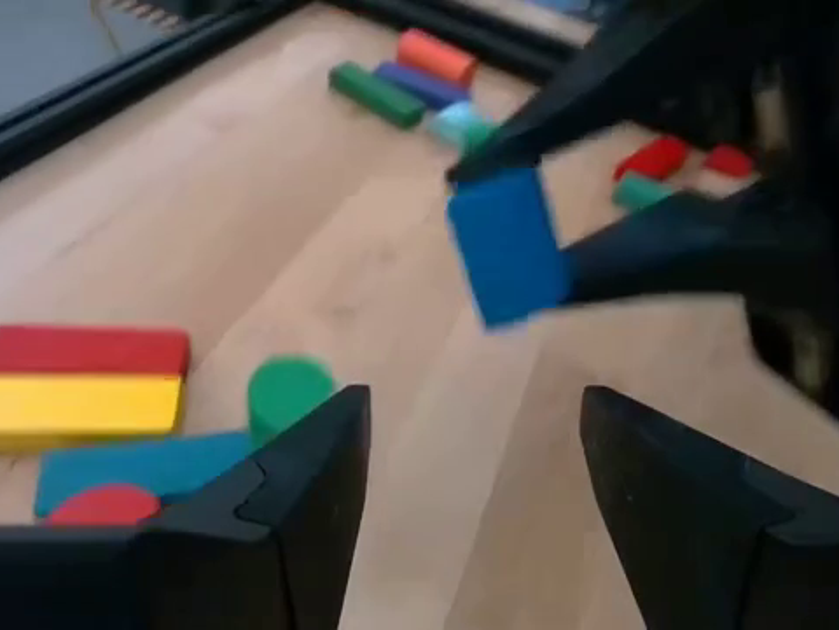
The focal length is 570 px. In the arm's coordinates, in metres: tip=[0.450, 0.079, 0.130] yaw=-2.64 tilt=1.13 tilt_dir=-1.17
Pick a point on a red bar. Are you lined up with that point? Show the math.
Red bar: pixel (28, 349)
Spot straight below the gripper: (370, 624)
Gap right in the image ≈ -0.148 m
Gap up in the image ≈ 0.087 m
Image right, in the arm's axes = (cos(yaw), sin(yaw)) = (cos(-2.64), sin(-2.64)) = (-0.877, -0.481)
Image up, in the arm's axes = (-sin(yaw), cos(yaw)) = (0.481, -0.877)
Move = gap right × image right + gap up × image up = -0.148 × (-0.877, -0.481) + 0.087 × (0.481, -0.877) = (0.172, -0.005) m
New position = tip + move = (0.450, 0.079) + (0.172, -0.005) = (0.622, 0.074) m
Length of the move = √(0.172² + (-0.005)²) = 0.172 m
Lined up (within 0.02 m)? 0.172 ≥ 0.02, so no
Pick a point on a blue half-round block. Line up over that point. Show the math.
Blue half-round block: pixel (434, 90)
Spot straight below the gripper: (370, 624)
Gap right in the image ≈ 0.019 m
Gap up in the image ≈ 0.357 m
Image right, in the arm's axes = (cos(yaw), sin(yaw)) = (cos(-2.64), sin(-2.64)) = (-0.877, -0.481)
Image up, in the arm's axes = (-sin(yaw), cos(yaw)) = (0.481, -0.877)
Move = gap right × image right + gap up × image up = 0.019 × (-0.877, -0.481) + 0.357 × (0.481, -0.877) = (0.155, -0.322) m
New position = tip + move = (0.450, 0.079) + (0.155, -0.322) = (0.605, -0.243) m
Length of the move = √(0.155² + (-0.322)²) = 0.357 m
Lined up before moving (within 0.02 m)? 0.357 ≥ 0.02, so no
